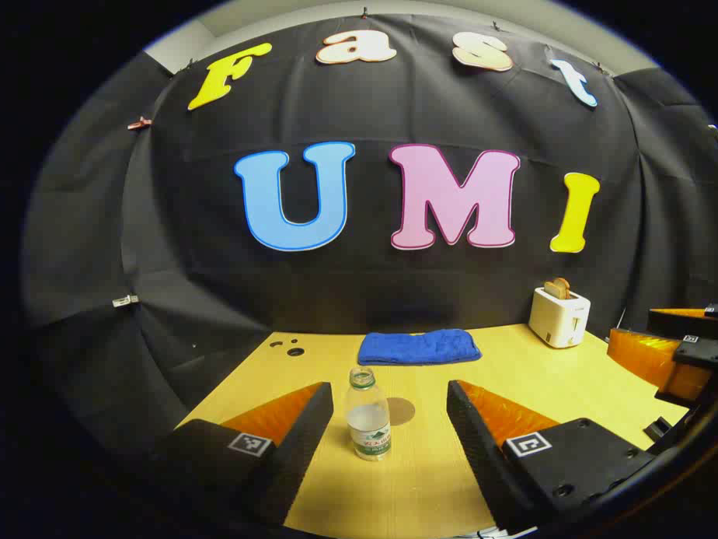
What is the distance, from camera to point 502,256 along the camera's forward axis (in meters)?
0.596

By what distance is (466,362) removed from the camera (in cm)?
55.7

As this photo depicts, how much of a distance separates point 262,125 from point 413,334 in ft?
2.709

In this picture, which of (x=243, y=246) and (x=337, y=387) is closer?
(x=337, y=387)

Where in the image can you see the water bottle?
(368, 415)

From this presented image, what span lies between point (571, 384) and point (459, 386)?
0.555 m

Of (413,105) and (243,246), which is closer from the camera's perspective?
(413,105)

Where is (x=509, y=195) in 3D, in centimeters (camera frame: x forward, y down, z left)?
(53.5, -22.6, -39.1)

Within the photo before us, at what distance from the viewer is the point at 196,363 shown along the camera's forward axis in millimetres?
662

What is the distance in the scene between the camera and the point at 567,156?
1.471 feet

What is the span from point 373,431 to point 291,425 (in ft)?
0.785

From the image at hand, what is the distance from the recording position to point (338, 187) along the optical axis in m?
0.577

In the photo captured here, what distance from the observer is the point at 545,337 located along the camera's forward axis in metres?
0.565

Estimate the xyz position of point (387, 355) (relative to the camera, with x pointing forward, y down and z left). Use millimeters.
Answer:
(589, 248, -68)

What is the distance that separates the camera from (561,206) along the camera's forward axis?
51.5cm

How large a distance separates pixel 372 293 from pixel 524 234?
0.470 metres

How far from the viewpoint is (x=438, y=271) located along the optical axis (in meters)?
0.633
